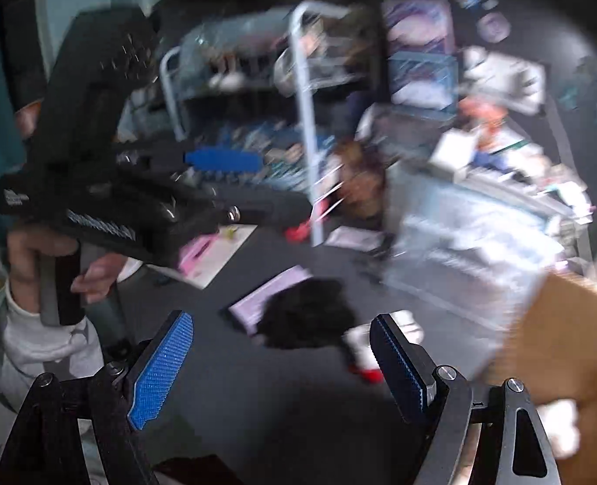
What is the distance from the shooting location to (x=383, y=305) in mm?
338

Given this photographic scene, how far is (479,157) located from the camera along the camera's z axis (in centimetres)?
28.9

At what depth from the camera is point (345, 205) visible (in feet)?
1.59

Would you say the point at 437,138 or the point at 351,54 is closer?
the point at 437,138

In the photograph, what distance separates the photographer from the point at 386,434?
0.21 m

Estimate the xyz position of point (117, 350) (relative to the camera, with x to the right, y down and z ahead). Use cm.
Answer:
(-25.4, 15.5, 29.6)

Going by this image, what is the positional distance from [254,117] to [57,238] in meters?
0.45

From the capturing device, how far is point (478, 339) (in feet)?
0.90

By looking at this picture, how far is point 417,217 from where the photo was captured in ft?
1.07

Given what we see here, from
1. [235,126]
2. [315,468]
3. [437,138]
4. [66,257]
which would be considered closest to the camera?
[66,257]

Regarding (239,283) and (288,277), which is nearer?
(288,277)

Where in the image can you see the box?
(559,340)

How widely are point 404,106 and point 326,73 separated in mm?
127

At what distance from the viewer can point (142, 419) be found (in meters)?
0.06

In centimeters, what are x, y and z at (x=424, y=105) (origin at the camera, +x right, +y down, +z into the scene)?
(17.8, -18.9, 30.9)

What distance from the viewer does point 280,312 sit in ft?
0.95

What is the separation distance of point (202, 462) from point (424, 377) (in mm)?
256

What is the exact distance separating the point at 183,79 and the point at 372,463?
2.180ft
